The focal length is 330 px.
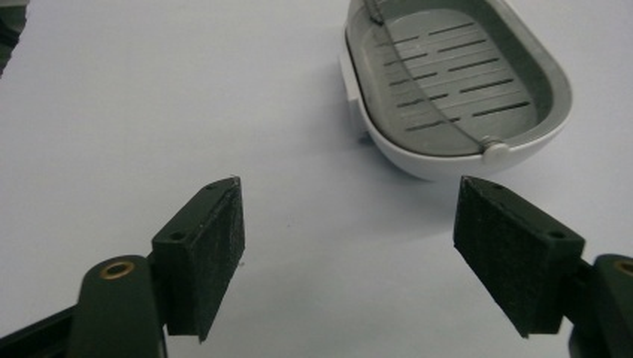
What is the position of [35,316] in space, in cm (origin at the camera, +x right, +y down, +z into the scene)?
(-10.7, 5.3, 12.3)

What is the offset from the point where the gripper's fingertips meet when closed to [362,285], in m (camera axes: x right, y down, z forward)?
(0.010, 0.038, 0.025)

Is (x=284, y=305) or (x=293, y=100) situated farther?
(x=293, y=100)

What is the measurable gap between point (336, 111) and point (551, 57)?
108 millimetres

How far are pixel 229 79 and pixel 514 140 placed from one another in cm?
16.2

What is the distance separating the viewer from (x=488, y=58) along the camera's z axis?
16.7 centimetres

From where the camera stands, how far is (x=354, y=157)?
0.18 m

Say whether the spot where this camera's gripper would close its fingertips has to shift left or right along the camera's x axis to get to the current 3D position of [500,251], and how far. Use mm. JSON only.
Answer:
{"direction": "right", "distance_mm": 35}

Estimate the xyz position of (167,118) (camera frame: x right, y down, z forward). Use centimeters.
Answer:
(-8.5, -3.5, 18.4)

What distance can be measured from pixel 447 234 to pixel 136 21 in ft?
0.83

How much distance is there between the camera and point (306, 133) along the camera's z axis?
18.4 centimetres

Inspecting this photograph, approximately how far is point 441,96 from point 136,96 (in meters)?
0.17

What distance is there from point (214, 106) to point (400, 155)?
11.5cm

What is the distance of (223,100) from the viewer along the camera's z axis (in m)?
0.20

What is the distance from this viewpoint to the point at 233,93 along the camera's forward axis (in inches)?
7.81

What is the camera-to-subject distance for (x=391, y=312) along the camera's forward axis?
0.13 meters

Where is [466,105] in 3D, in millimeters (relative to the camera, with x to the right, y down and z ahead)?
(72, -36, 156)

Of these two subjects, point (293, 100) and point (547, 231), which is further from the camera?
point (293, 100)

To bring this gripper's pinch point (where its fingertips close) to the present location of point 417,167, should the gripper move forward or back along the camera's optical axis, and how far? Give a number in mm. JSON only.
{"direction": "forward", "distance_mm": 26}

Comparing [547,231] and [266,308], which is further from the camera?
[266,308]

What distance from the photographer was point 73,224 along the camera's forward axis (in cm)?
14.5

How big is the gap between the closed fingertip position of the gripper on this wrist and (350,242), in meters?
0.04

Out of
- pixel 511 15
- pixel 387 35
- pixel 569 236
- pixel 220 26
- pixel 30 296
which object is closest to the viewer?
pixel 569 236

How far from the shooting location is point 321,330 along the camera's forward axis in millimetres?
127

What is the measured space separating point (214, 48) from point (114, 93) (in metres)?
0.07

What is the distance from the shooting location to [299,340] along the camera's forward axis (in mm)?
125

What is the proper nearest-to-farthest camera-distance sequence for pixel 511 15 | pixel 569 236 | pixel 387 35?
1. pixel 569 236
2. pixel 511 15
3. pixel 387 35
